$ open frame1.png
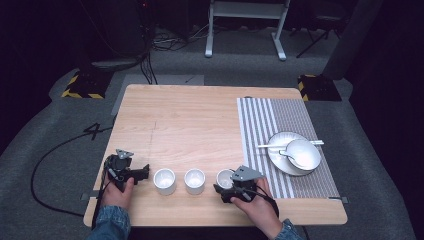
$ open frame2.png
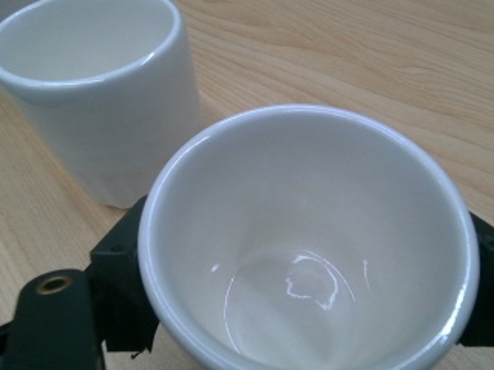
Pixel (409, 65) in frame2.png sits 205 millimetres from the camera.
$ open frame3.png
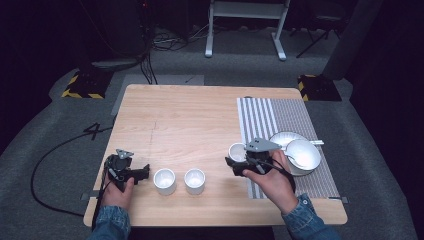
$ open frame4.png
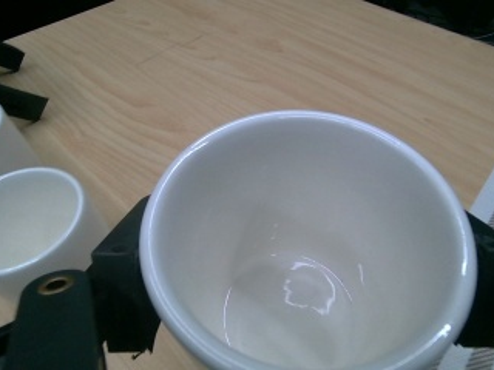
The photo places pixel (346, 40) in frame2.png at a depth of 225 millimetres.
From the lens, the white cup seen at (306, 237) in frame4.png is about 109 millimetres away.
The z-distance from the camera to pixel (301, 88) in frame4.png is 336 millimetres.
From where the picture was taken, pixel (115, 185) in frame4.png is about 265 millimetres away.
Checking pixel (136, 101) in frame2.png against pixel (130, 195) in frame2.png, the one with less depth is pixel (136, 101) in frame2.png.
